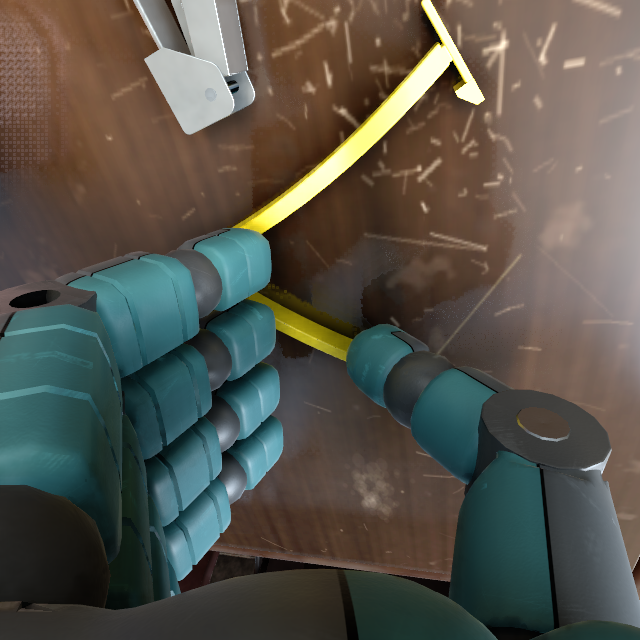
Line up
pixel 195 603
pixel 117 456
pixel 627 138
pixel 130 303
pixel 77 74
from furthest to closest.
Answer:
pixel 77 74 > pixel 627 138 > pixel 130 303 > pixel 117 456 > pixel 195 603

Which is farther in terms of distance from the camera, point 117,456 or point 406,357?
point 406,357

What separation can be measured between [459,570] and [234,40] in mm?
151

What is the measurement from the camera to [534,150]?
134 millimetres

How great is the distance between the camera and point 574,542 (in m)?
0.080

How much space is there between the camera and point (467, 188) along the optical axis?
0.144 m

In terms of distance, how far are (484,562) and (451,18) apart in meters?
0.139

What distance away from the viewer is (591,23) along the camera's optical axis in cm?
11.3

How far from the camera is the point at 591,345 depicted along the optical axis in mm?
170

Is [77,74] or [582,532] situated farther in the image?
[77,74]

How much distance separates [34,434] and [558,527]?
0.093m

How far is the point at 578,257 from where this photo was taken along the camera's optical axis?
0.494 feet

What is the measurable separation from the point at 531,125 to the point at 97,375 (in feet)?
0.455

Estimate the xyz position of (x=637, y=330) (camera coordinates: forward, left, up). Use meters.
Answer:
(0.162, -0.124, -0.004)

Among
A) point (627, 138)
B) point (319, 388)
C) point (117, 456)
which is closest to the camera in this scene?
point (117, 456)

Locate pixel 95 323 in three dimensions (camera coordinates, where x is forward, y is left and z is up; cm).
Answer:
(8.4, 4.6, -0.1)

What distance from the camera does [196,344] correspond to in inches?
5.32

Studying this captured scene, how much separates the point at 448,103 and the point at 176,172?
10.2 centimetres

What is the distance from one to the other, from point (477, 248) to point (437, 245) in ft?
0.048

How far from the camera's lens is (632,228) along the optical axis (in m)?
0.141

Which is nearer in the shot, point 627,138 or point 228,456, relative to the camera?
point 627,138

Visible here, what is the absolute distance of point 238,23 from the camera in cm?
12.7

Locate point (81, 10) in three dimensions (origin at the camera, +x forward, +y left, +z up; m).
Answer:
(0.136, 0.078, 0.102)
